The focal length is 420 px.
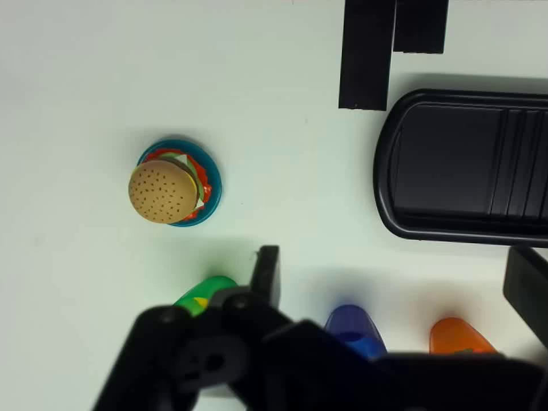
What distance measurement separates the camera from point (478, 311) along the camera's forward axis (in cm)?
47.6

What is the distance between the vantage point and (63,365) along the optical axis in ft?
1.943

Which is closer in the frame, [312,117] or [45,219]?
[312,117]

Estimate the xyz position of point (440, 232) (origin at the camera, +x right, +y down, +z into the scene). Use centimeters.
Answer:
(17.9, 2.9, 43.6)

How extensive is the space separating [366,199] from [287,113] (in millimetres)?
129

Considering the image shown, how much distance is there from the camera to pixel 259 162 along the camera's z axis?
18.57 inches

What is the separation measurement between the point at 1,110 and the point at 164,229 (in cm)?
22.2

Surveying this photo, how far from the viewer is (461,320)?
0.475 m

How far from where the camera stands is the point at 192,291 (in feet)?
1.548

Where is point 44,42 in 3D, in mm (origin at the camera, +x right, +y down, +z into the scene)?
(-243, -174, 470)

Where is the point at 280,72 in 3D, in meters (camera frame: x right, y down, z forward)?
(0.008, -0.140, 0.441)

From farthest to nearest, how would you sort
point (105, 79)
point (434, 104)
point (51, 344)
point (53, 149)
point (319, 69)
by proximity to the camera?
point (51, 344) → point (53, 149) → point (105, 79) → point (319, 69) → point (434, 104)

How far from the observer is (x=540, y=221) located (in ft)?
1.427

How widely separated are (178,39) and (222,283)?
27.1 centimetres

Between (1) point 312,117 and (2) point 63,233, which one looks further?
(2) point 63,233

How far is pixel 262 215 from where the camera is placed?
488mm

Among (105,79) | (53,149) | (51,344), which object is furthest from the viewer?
(51,344)

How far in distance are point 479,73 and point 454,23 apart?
5.6 centimetres

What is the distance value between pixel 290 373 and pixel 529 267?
9.4 cm

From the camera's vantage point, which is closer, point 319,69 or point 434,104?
point 434,104

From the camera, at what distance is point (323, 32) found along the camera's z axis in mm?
424

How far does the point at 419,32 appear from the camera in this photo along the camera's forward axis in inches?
16.14

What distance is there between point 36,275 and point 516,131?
590 millimetres
